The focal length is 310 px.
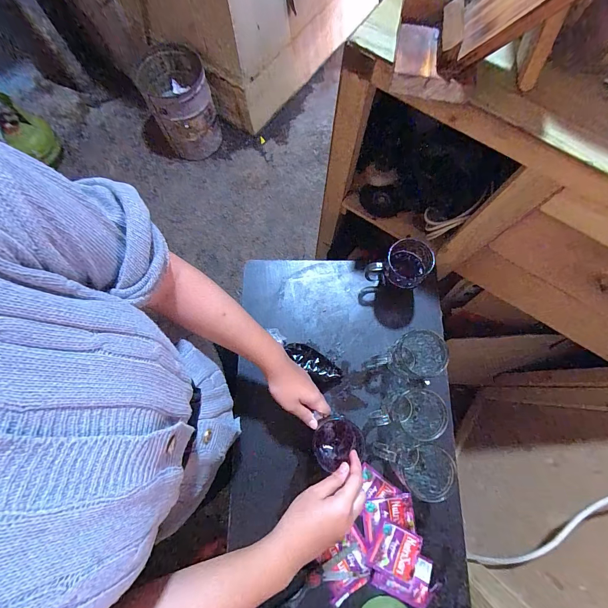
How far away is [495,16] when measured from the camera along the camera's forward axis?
340 mm

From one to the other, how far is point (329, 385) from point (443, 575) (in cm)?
34.7

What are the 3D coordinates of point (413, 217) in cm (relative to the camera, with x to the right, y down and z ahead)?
(24.3, -19.2, 69.5)

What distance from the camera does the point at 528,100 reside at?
0.388 meters

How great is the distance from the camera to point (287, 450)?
56.7 centimetres

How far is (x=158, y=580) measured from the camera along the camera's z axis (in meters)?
0.324

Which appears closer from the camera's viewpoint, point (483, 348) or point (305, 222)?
point (483, 348)

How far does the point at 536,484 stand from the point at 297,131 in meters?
1.583

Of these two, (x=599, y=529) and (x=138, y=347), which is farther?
(x=599, y=529)

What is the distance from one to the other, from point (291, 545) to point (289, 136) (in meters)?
1.575

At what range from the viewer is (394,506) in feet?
1.738

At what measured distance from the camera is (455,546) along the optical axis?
51.4 cm

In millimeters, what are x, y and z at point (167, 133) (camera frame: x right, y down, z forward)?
(-592, -742, 1368)

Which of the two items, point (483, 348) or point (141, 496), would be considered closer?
point (141, 496)

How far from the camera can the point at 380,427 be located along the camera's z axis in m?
0.564

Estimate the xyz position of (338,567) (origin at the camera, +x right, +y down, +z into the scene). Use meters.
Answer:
(0.056, 0.425, 0.508)

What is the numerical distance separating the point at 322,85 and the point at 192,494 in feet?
5.882

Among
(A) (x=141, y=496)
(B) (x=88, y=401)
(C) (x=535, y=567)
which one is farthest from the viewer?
(C) (x=535, y=567)

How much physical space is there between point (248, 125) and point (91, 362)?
59.68 inches

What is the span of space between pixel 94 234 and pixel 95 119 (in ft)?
5.546

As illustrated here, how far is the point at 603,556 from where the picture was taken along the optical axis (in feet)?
1.785

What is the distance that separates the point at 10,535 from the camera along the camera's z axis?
156 mm

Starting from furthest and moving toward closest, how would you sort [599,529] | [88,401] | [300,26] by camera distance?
[300,26] > [599,529] > [88,401]
